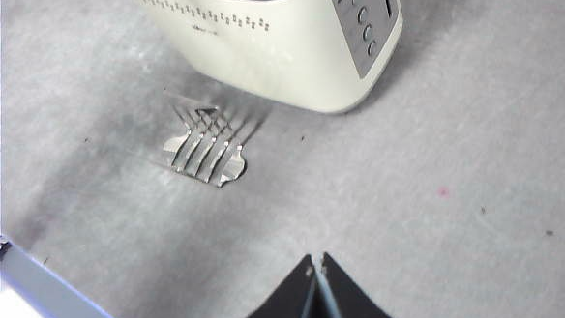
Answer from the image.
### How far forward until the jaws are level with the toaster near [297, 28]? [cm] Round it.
In the gripper's forward direction, the gap from the tips to the toaster near [297, 28] measures 25 cm.

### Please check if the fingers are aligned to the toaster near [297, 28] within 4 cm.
No.

